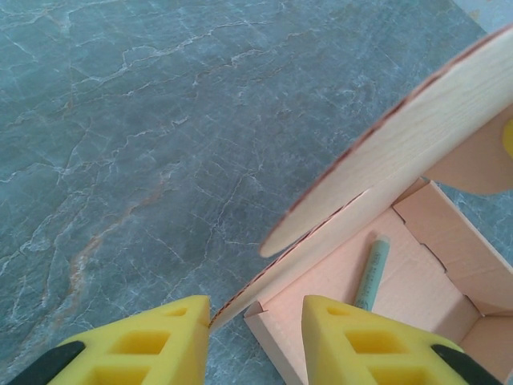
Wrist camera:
[request] Would the paper box seen at (446, 285) sit on the left once the photo is rotated through 180 degrees?
[reply] yes
[request] If a marble started at the grey-green pen seen at (367, 289) and rolled straight toward the right edge of the photo, would it cross the photo's centre line?
[reply] no
